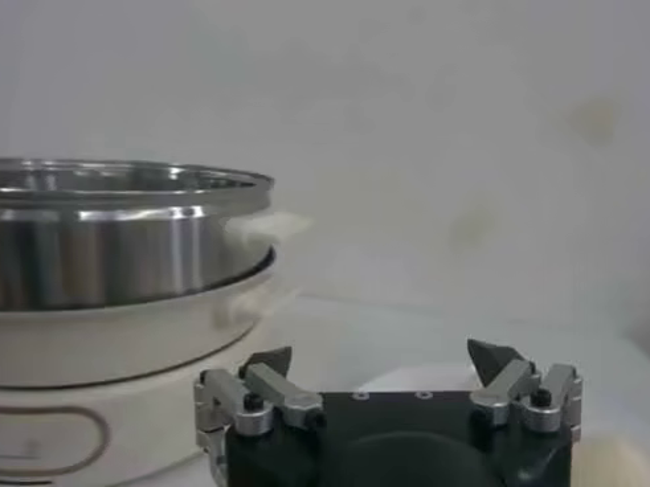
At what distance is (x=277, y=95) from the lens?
0.70 metres

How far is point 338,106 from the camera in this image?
2.202 feet

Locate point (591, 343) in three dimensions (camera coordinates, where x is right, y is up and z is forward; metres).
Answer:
(0.387, -0.145, 0.597)

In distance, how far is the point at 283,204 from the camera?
72.1 cm

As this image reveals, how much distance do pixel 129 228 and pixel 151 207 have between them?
0.77 inches

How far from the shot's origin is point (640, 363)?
1.785ft

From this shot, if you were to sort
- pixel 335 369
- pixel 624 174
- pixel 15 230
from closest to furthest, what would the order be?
pixel 15 230, pixel 335 369, pixel 624 174

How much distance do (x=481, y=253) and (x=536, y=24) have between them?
0.33 m

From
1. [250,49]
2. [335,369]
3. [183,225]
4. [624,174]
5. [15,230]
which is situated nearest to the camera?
[15,230]

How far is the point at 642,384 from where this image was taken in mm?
494

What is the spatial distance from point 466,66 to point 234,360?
1.670ft

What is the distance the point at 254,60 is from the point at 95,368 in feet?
1.78

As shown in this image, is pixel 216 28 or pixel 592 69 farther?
pixel 216 28

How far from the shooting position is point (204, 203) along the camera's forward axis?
0.32 m

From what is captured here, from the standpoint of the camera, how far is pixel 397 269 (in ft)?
2.28

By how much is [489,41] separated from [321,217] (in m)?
0.36

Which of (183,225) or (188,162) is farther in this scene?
(188,162)

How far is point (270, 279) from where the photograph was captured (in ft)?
1.29

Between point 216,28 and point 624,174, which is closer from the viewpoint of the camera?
point 624,174

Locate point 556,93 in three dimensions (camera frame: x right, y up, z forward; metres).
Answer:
(0.328, 0.212, 0.591)

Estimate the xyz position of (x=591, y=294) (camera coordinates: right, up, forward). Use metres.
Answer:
(0.408, -0.078, 0.631)

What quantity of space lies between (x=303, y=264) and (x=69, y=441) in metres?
0.46

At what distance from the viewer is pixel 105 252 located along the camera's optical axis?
0.939 ft
